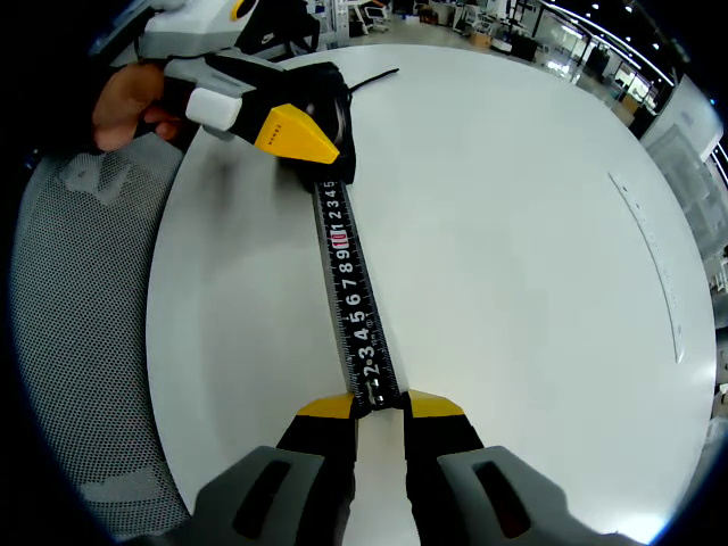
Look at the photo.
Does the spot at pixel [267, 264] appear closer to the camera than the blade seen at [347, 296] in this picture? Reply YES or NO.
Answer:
NO
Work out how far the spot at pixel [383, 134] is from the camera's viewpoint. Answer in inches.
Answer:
The camera is 7.9 inches from the spot at pixel [383, 134].
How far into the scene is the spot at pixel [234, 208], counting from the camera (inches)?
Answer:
I'd estimate 6.8 inches.
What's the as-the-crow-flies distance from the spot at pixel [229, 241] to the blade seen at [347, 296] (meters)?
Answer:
roughly 0.110 meters
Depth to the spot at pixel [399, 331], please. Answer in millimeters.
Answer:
Somewhere near 140 millimeters.
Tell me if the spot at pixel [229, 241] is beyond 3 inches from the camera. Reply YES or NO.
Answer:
YES
